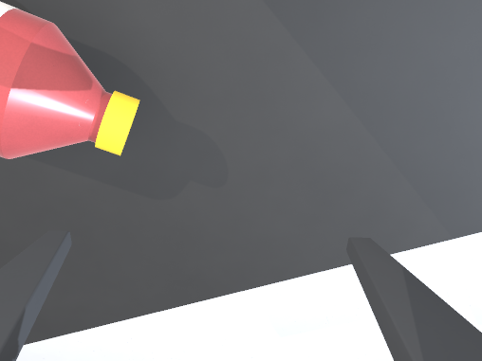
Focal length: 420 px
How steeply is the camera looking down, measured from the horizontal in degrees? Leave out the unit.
54
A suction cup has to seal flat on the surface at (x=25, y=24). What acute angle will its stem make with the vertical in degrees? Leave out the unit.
82
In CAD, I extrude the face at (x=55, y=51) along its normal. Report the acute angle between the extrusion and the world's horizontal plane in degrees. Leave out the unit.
11
